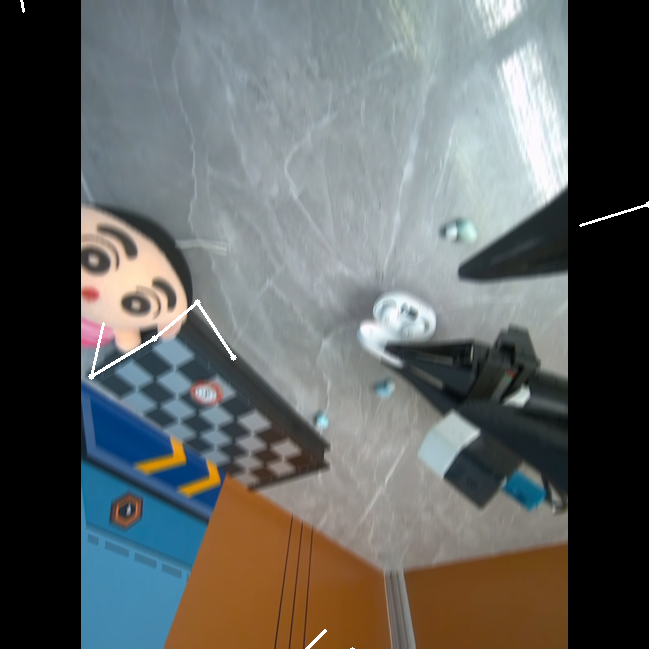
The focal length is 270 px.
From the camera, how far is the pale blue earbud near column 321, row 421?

Close to 41.0 cm.

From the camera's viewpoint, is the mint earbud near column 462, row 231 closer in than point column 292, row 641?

Yes

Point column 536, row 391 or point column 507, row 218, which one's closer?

The closer one is point column 536, row 391.

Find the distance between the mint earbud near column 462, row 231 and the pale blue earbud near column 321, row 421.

About 30.3 cm.

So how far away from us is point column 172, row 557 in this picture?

Point column 172, row 557 sits about 39.6 cm away.

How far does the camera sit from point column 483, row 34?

It's about 21.7 cm away.

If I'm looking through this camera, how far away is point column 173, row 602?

Estimated at 36.7 cm.

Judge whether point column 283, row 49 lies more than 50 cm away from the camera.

No

